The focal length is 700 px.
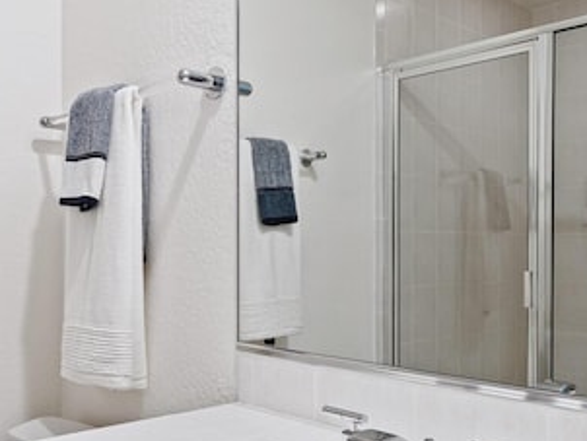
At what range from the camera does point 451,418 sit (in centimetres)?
100

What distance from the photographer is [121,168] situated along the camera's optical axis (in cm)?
144

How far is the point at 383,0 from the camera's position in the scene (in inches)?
45.6

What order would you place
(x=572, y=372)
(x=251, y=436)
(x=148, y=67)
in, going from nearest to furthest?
(x=572, y=372), (x=251, y=436), (x=148, y=67)

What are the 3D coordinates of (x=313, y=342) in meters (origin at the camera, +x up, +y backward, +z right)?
(-0.22, -1.22, 0.03)

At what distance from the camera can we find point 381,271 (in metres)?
1.16

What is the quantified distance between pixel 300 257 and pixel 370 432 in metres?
0.41

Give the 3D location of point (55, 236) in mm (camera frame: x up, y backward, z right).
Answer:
(-41, -1784, -634)

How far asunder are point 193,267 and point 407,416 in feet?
1.91

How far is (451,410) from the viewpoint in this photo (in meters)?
1.00

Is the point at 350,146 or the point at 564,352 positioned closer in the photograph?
the point at 564,352

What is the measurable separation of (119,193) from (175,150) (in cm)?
16

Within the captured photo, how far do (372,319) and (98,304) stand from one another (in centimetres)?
62

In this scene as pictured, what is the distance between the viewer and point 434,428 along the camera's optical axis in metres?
1.01

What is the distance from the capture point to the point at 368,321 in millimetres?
1145

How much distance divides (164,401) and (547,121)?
938 millimetres

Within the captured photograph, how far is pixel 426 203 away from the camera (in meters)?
1.10

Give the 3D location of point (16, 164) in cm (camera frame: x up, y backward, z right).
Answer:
(14, -171, -71)

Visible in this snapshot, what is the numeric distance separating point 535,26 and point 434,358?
472 mm

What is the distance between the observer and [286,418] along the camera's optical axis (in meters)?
1.20

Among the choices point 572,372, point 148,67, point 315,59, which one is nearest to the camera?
point 572,372

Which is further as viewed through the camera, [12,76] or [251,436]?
[12,76]

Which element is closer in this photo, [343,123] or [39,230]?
[343,123]
